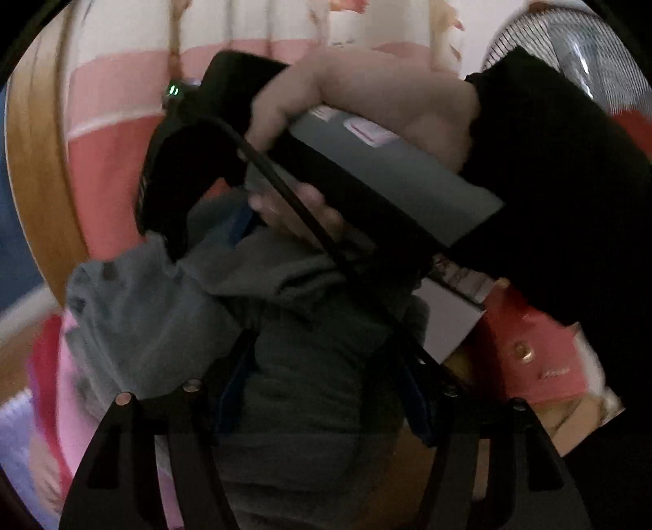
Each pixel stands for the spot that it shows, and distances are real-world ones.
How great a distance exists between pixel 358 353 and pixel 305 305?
1.26 inches

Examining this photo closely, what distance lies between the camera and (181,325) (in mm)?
108

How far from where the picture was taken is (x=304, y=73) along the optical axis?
0.241 ft

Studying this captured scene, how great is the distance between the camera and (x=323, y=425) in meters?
0.09

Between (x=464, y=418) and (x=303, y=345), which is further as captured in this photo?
(x=303, y=345)

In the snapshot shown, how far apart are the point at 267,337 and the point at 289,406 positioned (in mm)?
32

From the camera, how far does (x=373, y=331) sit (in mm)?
106

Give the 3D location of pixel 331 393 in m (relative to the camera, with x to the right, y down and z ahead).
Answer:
(0.002, 0.048, 0.094)

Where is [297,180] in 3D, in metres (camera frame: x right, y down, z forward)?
(-0.012, -0.039, 0.099)

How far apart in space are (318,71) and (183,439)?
132 mm

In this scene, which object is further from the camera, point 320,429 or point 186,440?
point 320,429

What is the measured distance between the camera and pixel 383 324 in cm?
10.7

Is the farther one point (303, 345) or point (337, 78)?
point (303, 345)

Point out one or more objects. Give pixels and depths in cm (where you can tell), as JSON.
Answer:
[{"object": "green indicator lamp", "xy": [174, 90]}, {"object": "pink-banded curtain", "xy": [114, 163]}, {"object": "grey garment", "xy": [310, 391], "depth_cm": 9.1}, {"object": "fan", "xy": [571, 53]}]

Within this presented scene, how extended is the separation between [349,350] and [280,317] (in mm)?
34

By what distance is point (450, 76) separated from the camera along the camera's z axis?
6.2cm

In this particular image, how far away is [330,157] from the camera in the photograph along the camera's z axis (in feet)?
0.28

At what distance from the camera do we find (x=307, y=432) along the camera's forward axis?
0.08 metres
